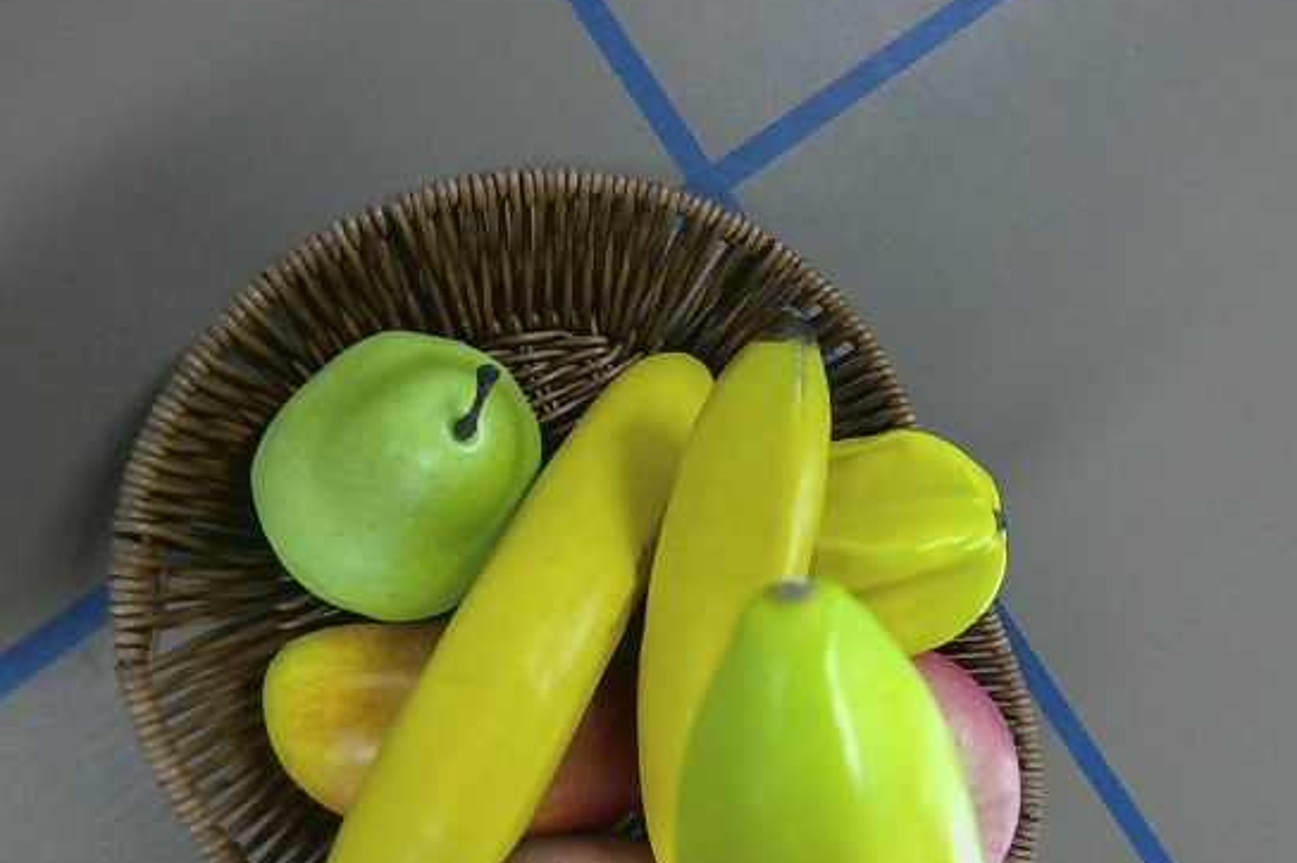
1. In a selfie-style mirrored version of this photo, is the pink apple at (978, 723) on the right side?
no
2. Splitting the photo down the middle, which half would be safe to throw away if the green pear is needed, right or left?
right
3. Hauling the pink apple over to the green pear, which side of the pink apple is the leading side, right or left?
left
